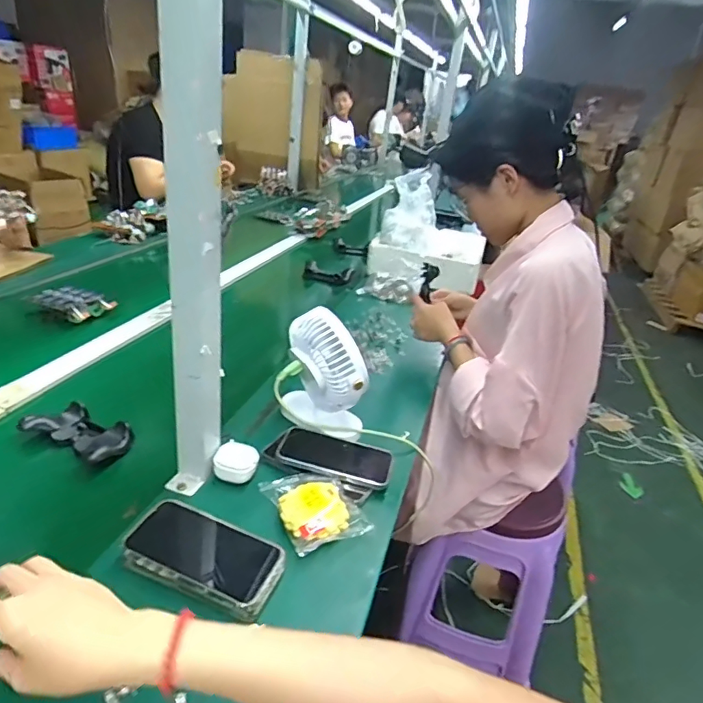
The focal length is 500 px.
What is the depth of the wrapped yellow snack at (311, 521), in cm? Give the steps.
Endpoints: (259, 484), (372, 528)
Physical size ≈ 15.0 cm
Size in the image = √((372 - 259)² + (528 - 484)²) = 121 px
Depth = focal length · physical size / size in the image = 500 · 15.0 / 121 = 62.0 cm
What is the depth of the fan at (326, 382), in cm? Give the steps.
Endpoints: (321, 306), (321, 433)
Physical size ≈ 19.1 cm
Size in the image = 433 - 306 = 127 px
Depth = focal length · physical size / size in the image = 500 · 19.1 / 127 = 75.2 cm
